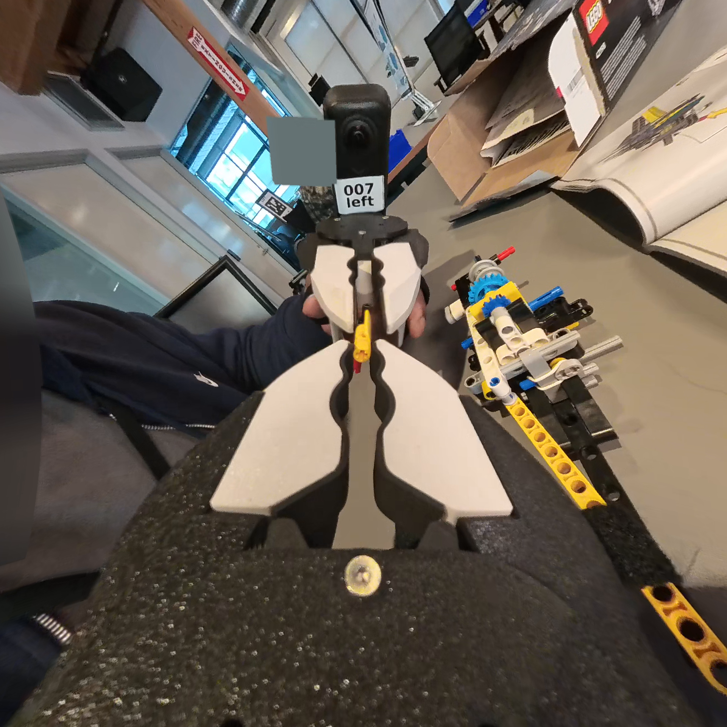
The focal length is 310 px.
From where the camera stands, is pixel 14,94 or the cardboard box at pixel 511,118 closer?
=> cardboard box at pixel 511,118
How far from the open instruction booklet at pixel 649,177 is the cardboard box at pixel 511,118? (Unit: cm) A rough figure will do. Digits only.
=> 29
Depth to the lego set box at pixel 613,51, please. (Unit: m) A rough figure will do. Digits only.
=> 0.27
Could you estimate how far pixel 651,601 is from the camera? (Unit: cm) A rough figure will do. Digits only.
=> 8
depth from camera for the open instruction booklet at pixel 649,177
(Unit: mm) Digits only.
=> 156
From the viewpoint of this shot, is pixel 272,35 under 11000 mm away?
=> yes
